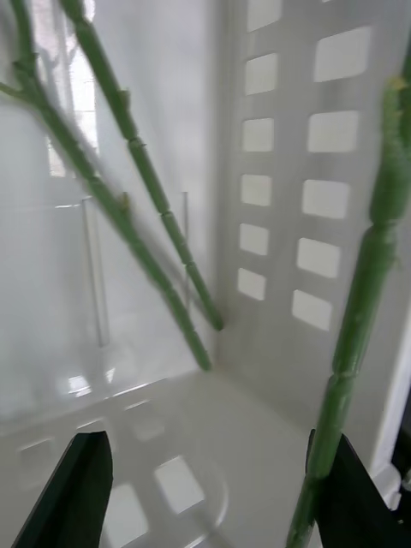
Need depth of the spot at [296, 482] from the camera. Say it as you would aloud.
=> one hundred forty-seven millimetres
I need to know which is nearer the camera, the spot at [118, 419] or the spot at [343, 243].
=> the spot at [343, 243]
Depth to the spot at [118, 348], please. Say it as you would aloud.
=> one hundred eighty-one millimetres
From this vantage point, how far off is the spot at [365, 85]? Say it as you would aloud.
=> one hundred fifteen millimetres
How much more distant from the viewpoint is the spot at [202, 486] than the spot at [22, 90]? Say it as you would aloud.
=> twenty millimetres
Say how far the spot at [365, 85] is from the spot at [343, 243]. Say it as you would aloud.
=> fifty-seven millimetres
